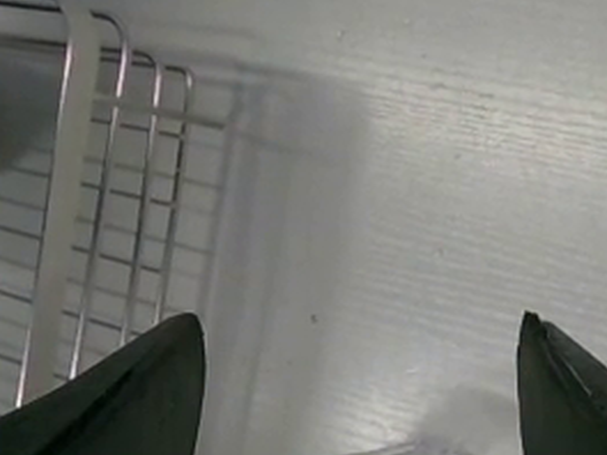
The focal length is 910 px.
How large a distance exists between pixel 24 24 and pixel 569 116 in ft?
0.957

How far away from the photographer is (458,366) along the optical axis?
1.161 feet

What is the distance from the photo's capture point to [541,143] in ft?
1.110

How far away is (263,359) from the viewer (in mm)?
401

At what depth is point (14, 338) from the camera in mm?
479

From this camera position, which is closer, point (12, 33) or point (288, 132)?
point (288, 132)

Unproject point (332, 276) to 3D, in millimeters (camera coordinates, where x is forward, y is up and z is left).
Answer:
(384, -21, -13)

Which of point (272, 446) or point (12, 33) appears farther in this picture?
point (12, 33)

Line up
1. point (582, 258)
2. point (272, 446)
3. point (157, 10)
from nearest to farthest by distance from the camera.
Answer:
point (582, 258), point (272, 446), point (157, 10)

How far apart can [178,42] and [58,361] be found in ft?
0.557

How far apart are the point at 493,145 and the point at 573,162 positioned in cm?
3.3

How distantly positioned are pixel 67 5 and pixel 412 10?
136mm

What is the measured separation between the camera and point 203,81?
42.0cm

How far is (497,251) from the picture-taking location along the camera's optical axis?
347 mm

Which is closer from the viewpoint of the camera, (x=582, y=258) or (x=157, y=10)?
(x=582, y=258)

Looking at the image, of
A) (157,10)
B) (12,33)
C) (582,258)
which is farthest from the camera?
(12,33)

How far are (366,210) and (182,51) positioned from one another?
0.400ft

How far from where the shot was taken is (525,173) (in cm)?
34.1

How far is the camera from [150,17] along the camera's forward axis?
0.437 meters

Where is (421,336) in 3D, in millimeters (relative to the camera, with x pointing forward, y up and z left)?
(362, -44, -48)

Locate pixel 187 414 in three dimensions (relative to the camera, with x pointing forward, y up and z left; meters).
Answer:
(0.142, -0.029, 0.018)

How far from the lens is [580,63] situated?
331 mm

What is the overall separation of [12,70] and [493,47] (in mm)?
262
